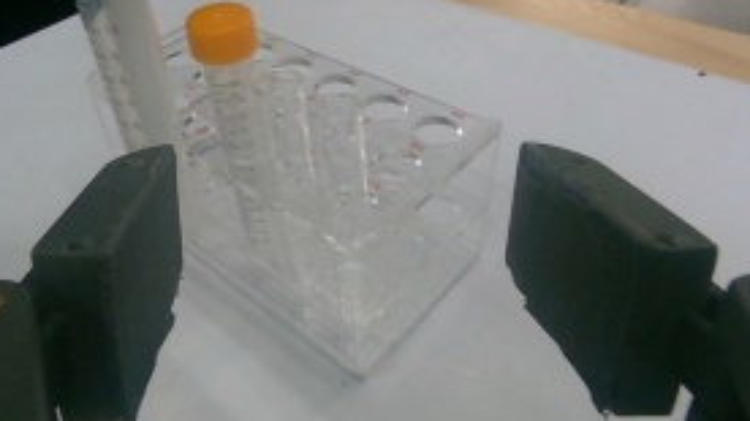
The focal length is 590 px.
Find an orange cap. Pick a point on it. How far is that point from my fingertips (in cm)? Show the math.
Where the fingertips would meet: pixel (350, 227), depth ~ 11.2 cm
Orange cap: pixel (218, 25), depth ~ 17.3 cm
Ahead = object depth - fingertip depth = 17.3 - 11.2 = 6.1 cm
Right of the fingertips ~ -3.4 cm
Down from the fingertips ~ -5.5 cm
Distance = sqrt(ahead**2 + right**2 + down**2) = sqrt(6.1**2 + (-3.4)**2 + (-5.5)**2) = 8.9 cm
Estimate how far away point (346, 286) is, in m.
0.20
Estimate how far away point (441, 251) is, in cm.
24.6
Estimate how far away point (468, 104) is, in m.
0.34
